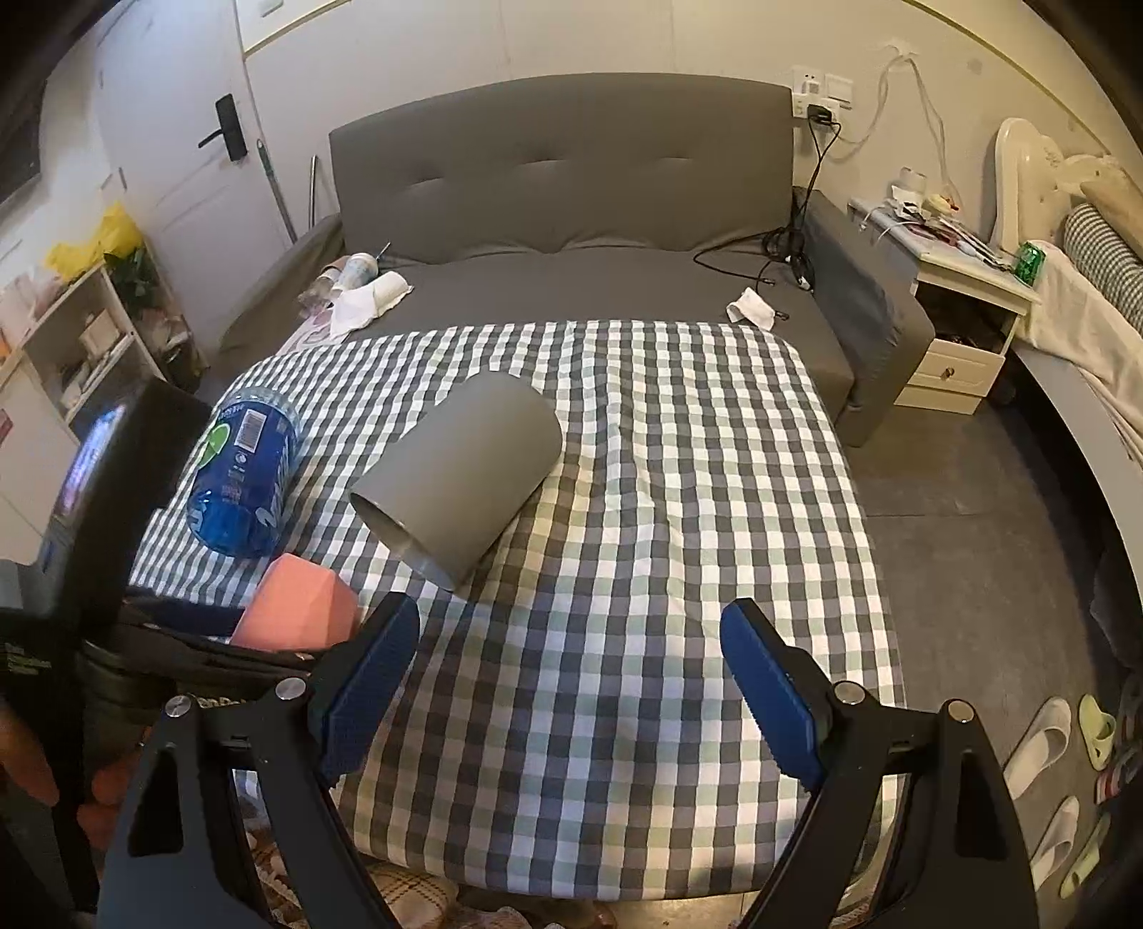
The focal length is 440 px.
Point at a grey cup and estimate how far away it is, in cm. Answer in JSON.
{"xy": [458, 476], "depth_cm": 18.9}
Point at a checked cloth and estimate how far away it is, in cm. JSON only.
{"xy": [679, 537], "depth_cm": 22.7}
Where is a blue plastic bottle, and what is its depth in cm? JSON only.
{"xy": [240, 476], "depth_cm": 21.2}
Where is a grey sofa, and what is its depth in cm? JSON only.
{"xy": [572, 201], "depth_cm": 87.5}
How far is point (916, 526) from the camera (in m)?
0.744
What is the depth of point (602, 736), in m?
0.168
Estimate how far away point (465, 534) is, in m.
0.190
